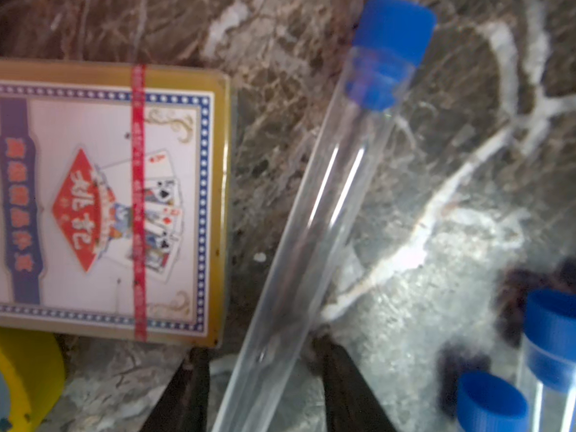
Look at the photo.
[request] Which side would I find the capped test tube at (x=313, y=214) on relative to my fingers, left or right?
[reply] Right
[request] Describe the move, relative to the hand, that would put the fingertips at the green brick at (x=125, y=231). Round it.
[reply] Not in frame
